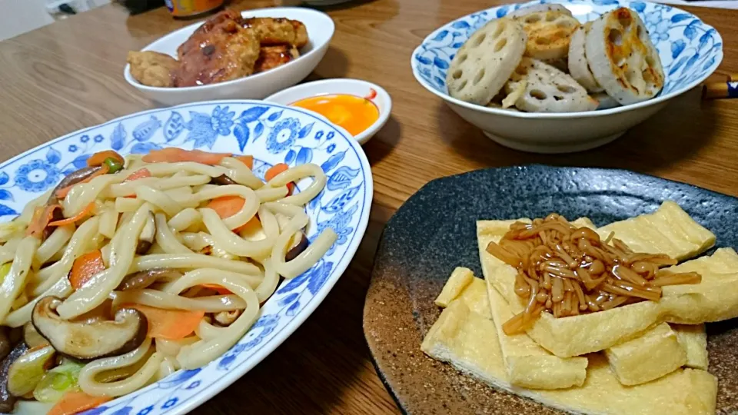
### I wonder which is bigger, the enoki mushroom in sauce at (x=577, y=270) or the sliced shiitake mushroom at (x=89, y=332). Return JSON.
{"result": "enoki mushroom in sauce"}

### how long is the grilled lotus root slice at (x=623, y=57)
Use centimetres. Return JSON.
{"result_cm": 5.5}

### Okay, and how long is the sliced carrot at (x=184, y=156)? Use centimetres. Return JSON.
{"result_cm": 5.2}

### Let me know the length of the small white dish at (x=250, y=82). Use centimetres. Return JSON.
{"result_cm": 15.7}

### How far does the camera sit from the sliced carrot at (x=184, y=156)? Use centimetres. Return JSON.
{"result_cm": 45.8}

### Which is more close to camera, the sliced shiitake mushroom at (x=89, y=332) or the small white dish at (x=250, y=82)? Return JSON.
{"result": "sliced shiitake mushroom"}

### Depth reading at the grilled lotus root slice at (x=623, y=57)? Use centimetres. Return JSON.
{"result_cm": 43.0}

